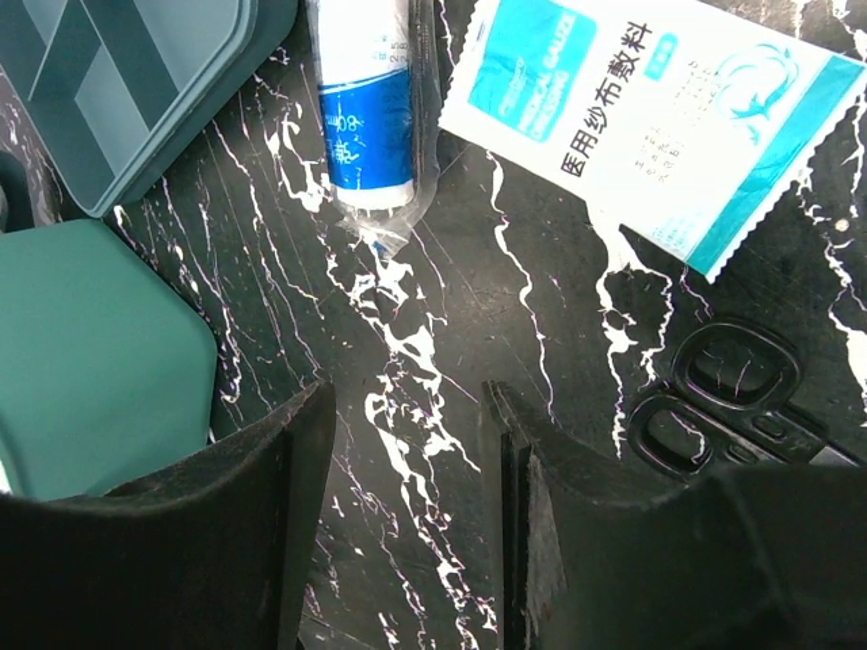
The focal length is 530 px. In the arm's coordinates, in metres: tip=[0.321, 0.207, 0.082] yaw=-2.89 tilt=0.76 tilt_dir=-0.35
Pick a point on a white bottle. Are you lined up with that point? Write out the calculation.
White bottle: at (359, 34)
Going straight down, the gripper lands at: (520, 310)
Error right in the picture ≈ -0.047 m
Error up in the picture ≈ 0.089 m
Picture right, in the arm's axes = (cos(yaw), sin(yaw)) = (cos(-2.89), sin(-2.89)) = (-0.969, -0.249)
Picture up, in the arm's axes = (-sin(yaw), cos(yaw)) = (0.249, -0.969)
Move = error right * picture right + error up * picture up = -0.047 * (-0.969, -0.249) + 0.089 * (0.249, -0.969) = (0.068, -0.075) m
Target = tip + move = (0.321, 0.207) + (0.068, -0.075) = (0.389, 0.132) m
Distance to move = sqrt(0.068^2 + (-0.075)^2) = 0.101 m
Lined up (within 0.02 m)? 0.101 >= 0.02, so no
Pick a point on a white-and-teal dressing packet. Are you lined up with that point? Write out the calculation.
White-and-teal dressing packet: at (675, 114)
Going straight down, the gripper lands at: (520, 310)
Error right in the picture ≈ 0.042 m
Error up in the picture ≈ 0.071 m
Picture right, in the arm's axes = (cos(yaw), sin(yaw)) = (cos(-2.89), sin(-2.89)) = (-0.969, -0.249)
Picture up, in the arm's axes = (-sin(yaw), cos(yaw)) = (0.249, -0.969)
Move = error right * picture right + error up * picture up = 0.042 * (-0.969, -0.249) + 0.071 * (0.249, -0.969) = (-0.023, -0.079) m
Target = tip + move = (0.321, 0.207) + (-0.023, -0.079) = (0.298, 0.128) m
Distance to move = sqrt((-0.023)^2 + (-0.079)^2) = 0.082 m
Lined up (within 0.02 m)? 0.082 >= 0.02, so no
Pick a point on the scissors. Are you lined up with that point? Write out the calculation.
Scissors: at (745, 427)
Going straight down, the gripper lands at: (520, 310)
Error right in the picture ≈ 0.081 m
Error up in the picture ≈ -0.016 m
Picture right, in the arm's axes = (cos(yaw), sin(yaw)) = (cos(-2.89), sin(-2.89)) = (-0.969, -0.249)
Picture up, in the arm's axes = (-sin(yaw), cos(yaw)) = (0.249, -0.969)
Move = error right * picture right + error up * picture up = 0.081 * (-0.969, -0.249) + (-0.016) * (0.249, -0.969) = (-0.082, -0.005) m
Target = tip + move = (0.321, 0.207) + (-0.082, -0.005) = (0.239, 0.202) m
Distance to move = sqrt((-0.082)^2 + (-0.005)^2) = 0.082 m
Lined up (within 0.02 m)? 0.082 >= 0.02, so no
